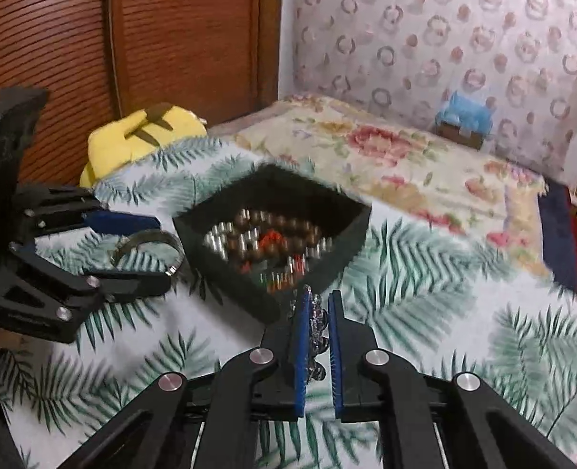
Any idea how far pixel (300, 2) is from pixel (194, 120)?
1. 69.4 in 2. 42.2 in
1. 69.4 in

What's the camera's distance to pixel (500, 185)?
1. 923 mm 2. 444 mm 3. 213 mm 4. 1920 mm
1. 923 mm

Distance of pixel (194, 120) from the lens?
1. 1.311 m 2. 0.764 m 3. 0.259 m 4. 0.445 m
2. 0.764 m

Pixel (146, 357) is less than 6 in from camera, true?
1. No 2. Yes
1. No

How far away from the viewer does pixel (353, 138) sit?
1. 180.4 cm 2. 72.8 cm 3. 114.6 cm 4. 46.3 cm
3. 114.6 cm

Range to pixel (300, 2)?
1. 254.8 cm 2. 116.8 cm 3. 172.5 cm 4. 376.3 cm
3. 172.5 cm

